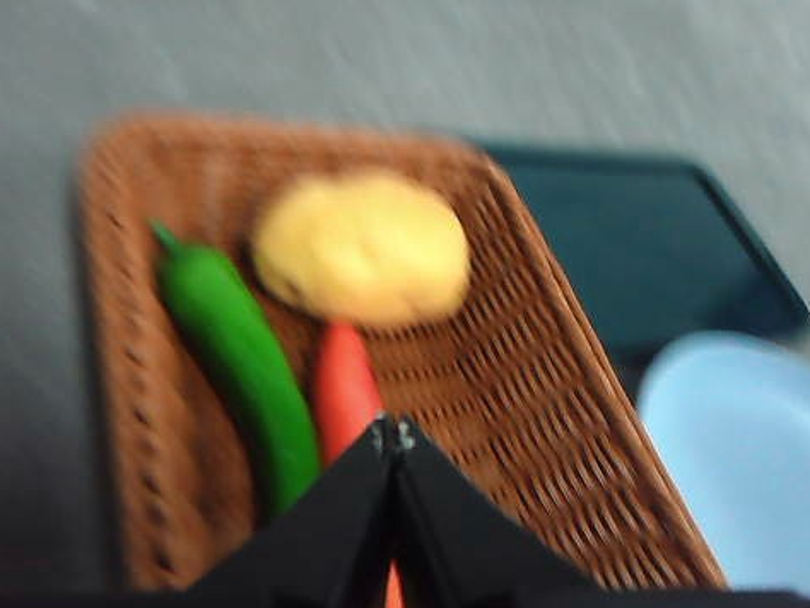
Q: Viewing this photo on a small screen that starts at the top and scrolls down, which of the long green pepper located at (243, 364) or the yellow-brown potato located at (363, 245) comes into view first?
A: the yellow-brown potato
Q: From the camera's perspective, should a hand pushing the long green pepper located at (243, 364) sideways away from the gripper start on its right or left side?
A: right
